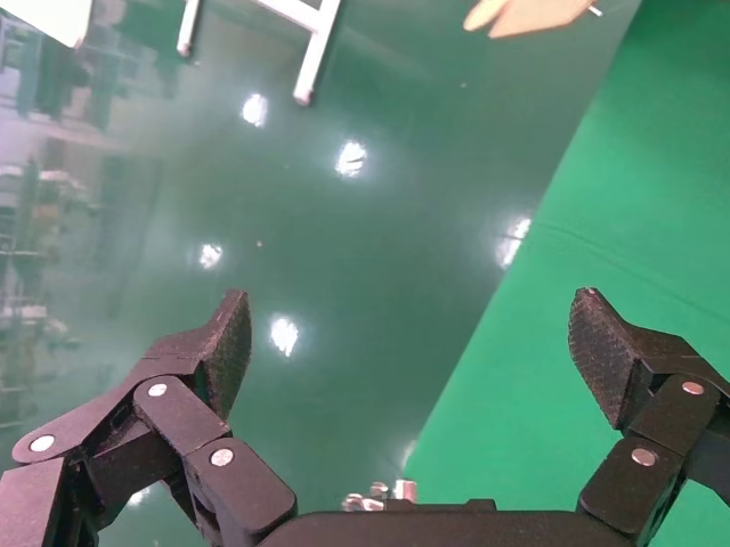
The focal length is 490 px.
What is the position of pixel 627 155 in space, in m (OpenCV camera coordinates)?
(0.148, -0.066, 0.275)

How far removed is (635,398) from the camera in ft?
0.39

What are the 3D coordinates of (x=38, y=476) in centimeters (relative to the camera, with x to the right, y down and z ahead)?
(-5.4, 3.4, 8.4)

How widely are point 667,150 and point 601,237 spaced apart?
0.06m

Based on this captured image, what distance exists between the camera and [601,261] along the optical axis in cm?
28.3

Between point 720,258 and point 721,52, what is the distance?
102 millimetres

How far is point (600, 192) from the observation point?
0.935ft

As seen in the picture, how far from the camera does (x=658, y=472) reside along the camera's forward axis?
8.1 cm

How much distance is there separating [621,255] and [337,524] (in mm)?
256

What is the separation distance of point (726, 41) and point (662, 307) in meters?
0.14

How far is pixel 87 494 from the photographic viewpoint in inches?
3.74

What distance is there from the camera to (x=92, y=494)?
0.320 feet

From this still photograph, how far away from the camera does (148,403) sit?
3.94 inches

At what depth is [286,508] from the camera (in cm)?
7.6

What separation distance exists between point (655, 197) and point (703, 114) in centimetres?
4.5

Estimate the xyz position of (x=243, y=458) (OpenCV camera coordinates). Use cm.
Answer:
(-2.1, 3.2, 8.6)

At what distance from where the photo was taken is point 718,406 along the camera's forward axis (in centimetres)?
10.3
